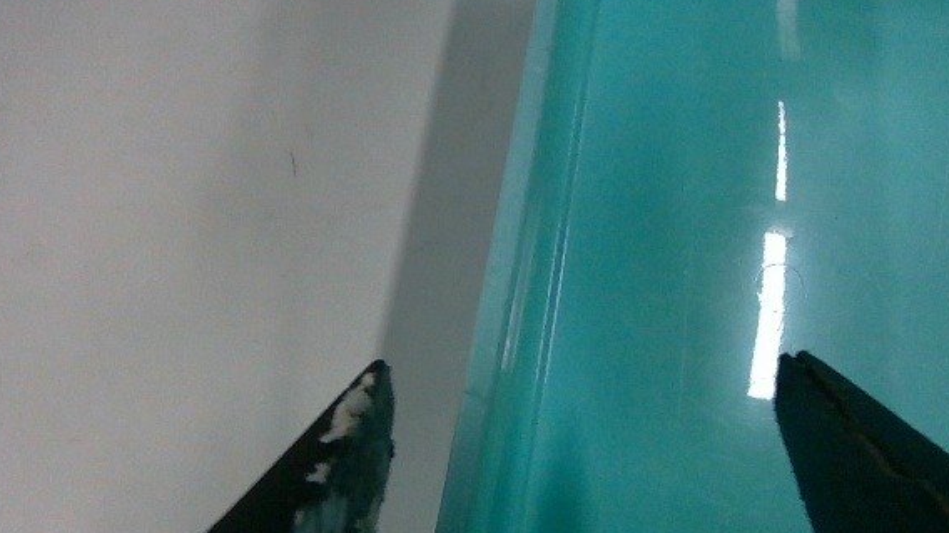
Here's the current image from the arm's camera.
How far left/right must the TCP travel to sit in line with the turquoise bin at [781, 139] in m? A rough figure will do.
right: 0.07 meters

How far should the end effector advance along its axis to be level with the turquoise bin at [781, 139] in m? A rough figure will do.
0.12 meters

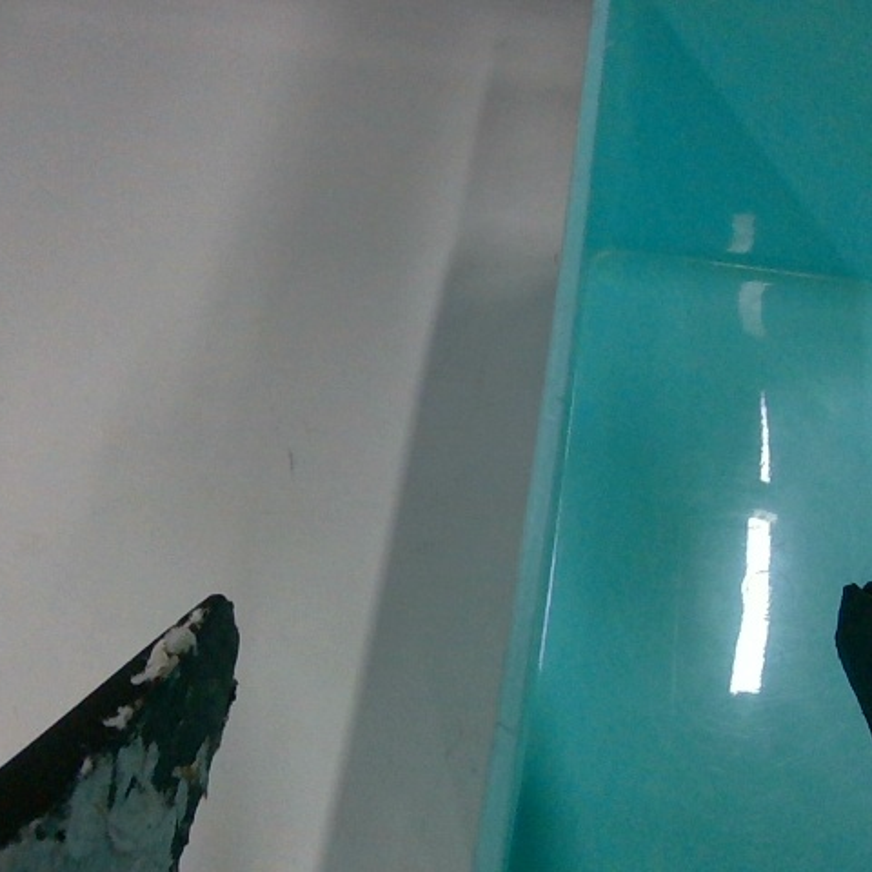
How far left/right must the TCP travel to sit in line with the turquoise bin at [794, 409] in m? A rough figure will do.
right: 0.09 meters

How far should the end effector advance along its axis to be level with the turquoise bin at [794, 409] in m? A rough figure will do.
0.13 meters

